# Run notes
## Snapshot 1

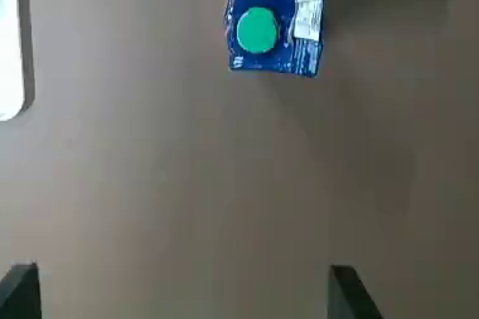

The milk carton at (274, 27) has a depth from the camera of 38 centimeters.
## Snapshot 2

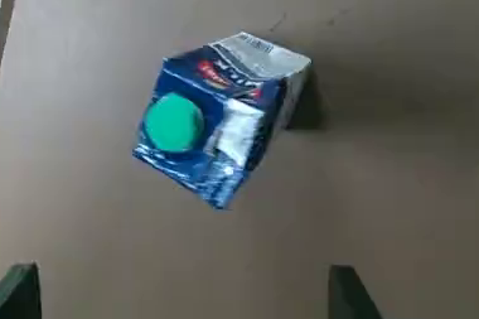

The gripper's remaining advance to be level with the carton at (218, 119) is 13 centimeters.
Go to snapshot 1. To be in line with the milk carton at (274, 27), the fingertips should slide 5 centimeters right.
